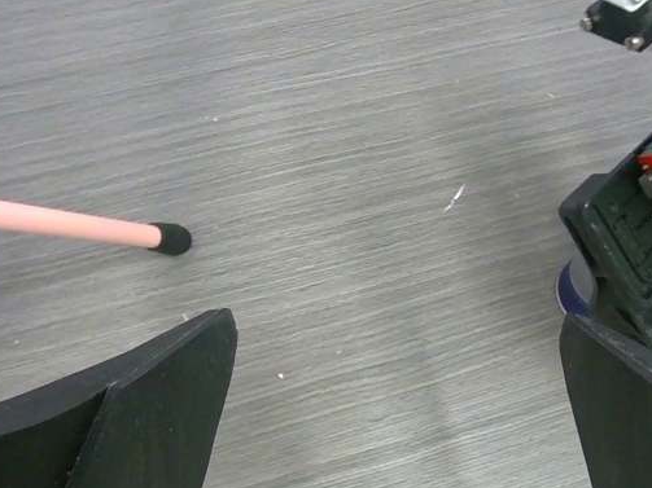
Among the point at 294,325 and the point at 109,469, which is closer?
the point at 109,469

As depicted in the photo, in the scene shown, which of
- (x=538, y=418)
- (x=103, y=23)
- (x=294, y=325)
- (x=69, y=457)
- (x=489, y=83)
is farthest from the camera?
(x=103, y=23)

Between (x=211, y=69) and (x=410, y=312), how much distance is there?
0.232 meters

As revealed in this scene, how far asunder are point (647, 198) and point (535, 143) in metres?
0.198

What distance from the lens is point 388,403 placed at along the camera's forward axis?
1.060ft

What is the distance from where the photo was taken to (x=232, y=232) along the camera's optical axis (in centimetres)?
37.4

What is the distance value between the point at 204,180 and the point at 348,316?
0.446ft

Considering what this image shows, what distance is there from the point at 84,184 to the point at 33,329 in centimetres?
9.9

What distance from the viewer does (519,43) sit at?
414 mm

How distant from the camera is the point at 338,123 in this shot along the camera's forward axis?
40.0cm

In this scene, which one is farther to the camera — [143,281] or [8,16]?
[8,16]

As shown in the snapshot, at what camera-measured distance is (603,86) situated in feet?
1.289

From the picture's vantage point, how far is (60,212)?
0.974 feet

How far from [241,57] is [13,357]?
9.82 inches

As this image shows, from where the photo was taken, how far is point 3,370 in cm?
35.3

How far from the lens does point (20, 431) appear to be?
0.247 ft

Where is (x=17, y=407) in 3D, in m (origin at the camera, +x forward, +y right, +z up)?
(0.091, -0.046, -0.025)

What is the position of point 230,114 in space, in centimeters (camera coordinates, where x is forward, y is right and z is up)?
(41.0, -6.5, 9.1)

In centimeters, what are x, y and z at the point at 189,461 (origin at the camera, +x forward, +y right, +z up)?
(12.3, -2.8, -4.6)

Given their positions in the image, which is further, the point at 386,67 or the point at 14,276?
the point at 386,67

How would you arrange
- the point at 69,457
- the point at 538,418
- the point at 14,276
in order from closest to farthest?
the point at 69,457 < the point at 538,418 < the point at 14,276

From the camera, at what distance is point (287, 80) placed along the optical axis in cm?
41.7

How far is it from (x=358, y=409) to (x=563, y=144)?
0.230m
